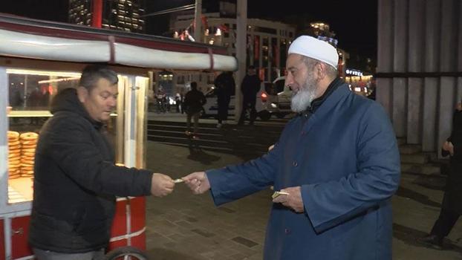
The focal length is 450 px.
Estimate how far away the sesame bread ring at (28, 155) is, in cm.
385.4
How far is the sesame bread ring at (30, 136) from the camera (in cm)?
381.6
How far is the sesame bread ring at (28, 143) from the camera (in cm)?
379.1
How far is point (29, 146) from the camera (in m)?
3.808
